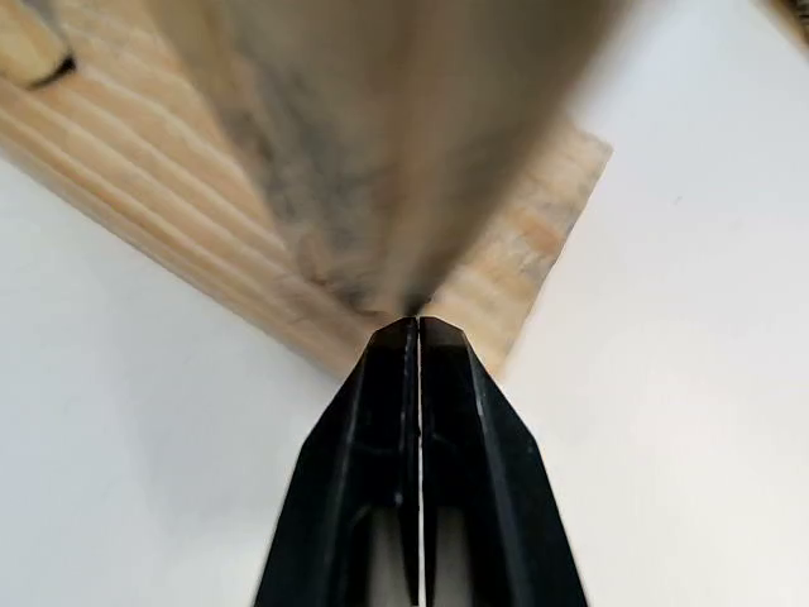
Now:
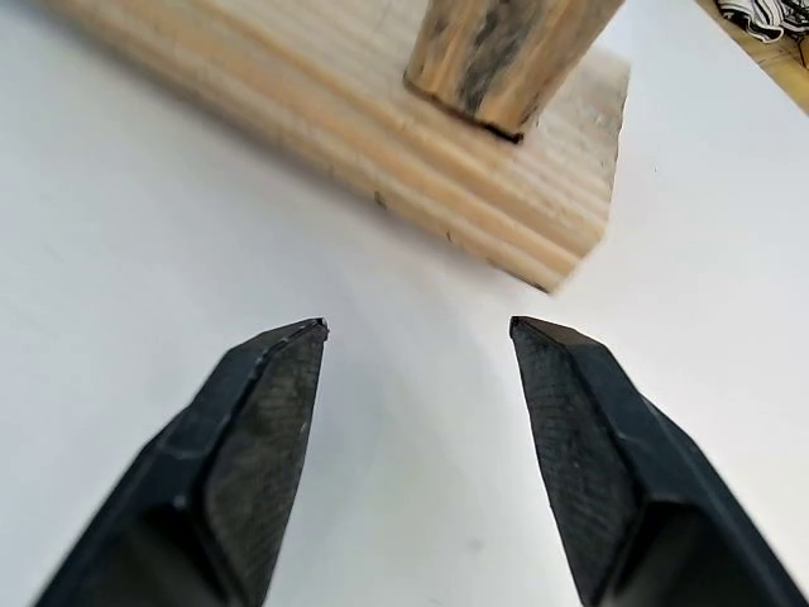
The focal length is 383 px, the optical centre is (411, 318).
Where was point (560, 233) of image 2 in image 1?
moved
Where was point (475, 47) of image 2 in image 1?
moved
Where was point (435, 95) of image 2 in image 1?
moved
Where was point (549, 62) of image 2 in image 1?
moved
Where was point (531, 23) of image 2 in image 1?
moved
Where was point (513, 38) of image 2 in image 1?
moved
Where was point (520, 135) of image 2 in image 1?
moved
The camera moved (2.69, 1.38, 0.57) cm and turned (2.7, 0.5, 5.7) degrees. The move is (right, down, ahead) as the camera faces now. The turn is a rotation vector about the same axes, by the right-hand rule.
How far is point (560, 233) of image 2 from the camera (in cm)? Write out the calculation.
In image 1: it moved, so can't triangulate
Estimated depth ≈ 11.8 cm
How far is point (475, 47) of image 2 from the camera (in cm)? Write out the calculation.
In image 1: it moved, so can't triangulate
Estimated depth ≈ 10.3 cm
